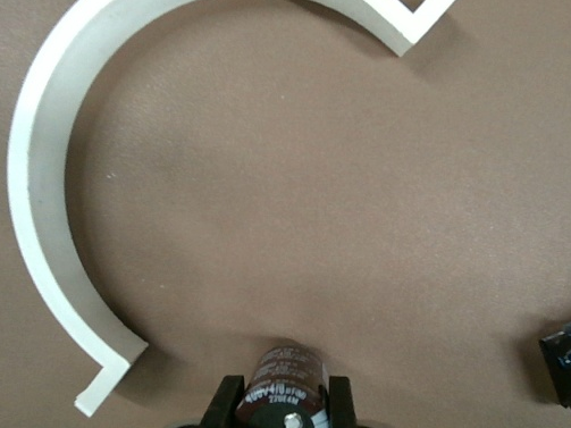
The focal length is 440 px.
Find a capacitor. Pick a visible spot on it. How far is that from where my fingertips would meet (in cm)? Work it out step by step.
Where the fingertips would meet: at (284, 418), depth ≈ 16.4 cm
Capacitor: at (282, 420), depth ≈ 13.0 cm
Forward = object depth - fingertip depth = 13.0 - 16.4 = -3.4 cm
Right of the fingertips ≈ 0.1 cm
Down from the fingertips ≈ -1.3 cm
Distance = √(forward² + right² + down²) = √((-3.4)² + 0.1² + (-1.3)²) = 3.6 cm
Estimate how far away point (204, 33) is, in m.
0.161
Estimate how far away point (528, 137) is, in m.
0.171
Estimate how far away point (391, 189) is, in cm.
17.1
